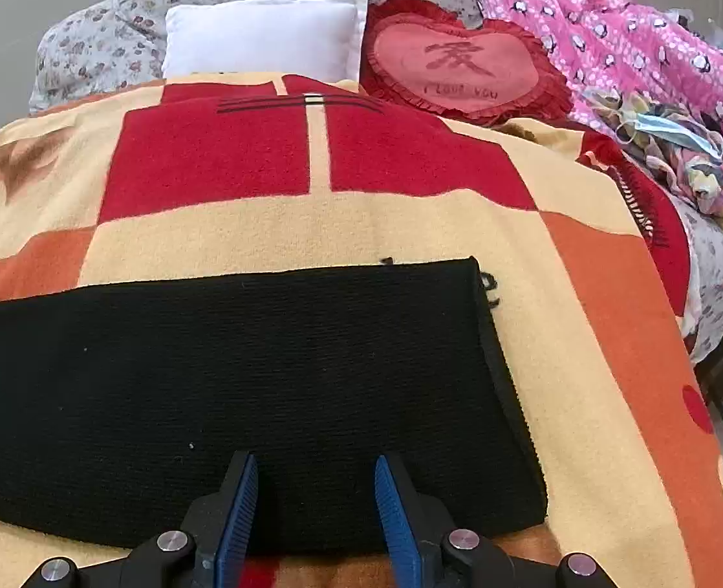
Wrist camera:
What depth would a depth sensor at the camera report for the point at (121, 292) (meters)? Tell me briefly.
=> Close to 0.151 m.
What depth would a depth sensor at the camera report for the point at (427, 239) (meters)? Tell me briefly.
=> Close to 0.179 m.
What depth would a depth sensor at the camera report for the point at (524, 530) (meters)? Tell me briefly.
=> Close to 0.101 m.
What depth would a depth sensor at the camera report for the point at (377, 138) (meters)? Tell me briefly.
=> Close to 0.221 m.
What depth would a depth sensor at the camera report for the point at (207, 359) (meters)? Tell me briefly.
=> Close to 0.130 m.
What depth would a depth sensor at the camera report for the point at (457, 499) (meters)? Tell me briefly.
=> Close to 0.105 m.
